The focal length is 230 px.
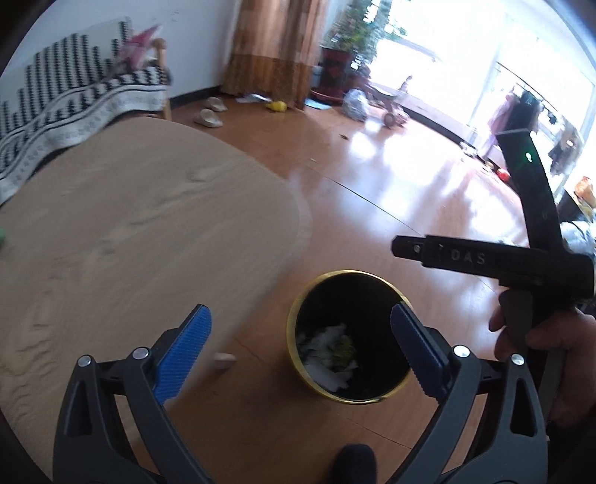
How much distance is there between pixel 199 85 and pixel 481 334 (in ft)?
8.461

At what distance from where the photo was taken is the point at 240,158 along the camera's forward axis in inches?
11.04

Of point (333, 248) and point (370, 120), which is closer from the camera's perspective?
point (333, 248)

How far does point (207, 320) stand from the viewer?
0.097m

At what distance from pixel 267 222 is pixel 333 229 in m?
0.666

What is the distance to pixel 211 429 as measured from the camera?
376mm

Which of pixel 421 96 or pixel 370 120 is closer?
pixel 370 120

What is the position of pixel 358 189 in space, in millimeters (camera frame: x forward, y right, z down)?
(1065, 292, -252)

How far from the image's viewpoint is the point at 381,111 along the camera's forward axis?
7.562 ft

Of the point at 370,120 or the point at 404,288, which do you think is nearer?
the point at 404,288

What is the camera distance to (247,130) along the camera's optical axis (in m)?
1.309

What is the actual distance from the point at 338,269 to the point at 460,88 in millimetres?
3042

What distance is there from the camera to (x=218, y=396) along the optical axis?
1.441ft

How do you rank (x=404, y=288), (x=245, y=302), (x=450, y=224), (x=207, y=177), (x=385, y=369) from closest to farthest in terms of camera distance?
(x=245, y=302), (x=207, y=177), (x=385, y=369), (x=404, y=288), (x=450, y=224)

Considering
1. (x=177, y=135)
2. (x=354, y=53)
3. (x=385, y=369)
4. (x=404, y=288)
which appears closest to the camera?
(x=177, y=135)

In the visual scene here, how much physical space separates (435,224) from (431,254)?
105.6cm

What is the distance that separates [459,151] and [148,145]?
10.145 ft

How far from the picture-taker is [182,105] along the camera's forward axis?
1.559 m

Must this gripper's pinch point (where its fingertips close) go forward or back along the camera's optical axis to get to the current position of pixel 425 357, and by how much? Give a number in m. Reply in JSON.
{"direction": "back", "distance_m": 0.064}

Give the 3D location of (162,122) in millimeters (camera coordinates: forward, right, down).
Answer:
(342, -263, -230)

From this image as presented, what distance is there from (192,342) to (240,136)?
1370 mm

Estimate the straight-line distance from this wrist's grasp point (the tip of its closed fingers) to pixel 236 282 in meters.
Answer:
0.063

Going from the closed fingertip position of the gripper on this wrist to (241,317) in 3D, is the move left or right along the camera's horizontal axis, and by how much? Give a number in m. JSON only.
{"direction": "left", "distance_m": 0.040}

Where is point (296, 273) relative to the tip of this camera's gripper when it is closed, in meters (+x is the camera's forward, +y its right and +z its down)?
(0.579, -0.007, 0.064)

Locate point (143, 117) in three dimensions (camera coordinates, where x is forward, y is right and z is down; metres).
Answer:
(0.358, -0.339, -0.270)

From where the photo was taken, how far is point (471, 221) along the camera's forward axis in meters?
1.141

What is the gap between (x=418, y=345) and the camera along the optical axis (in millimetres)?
73
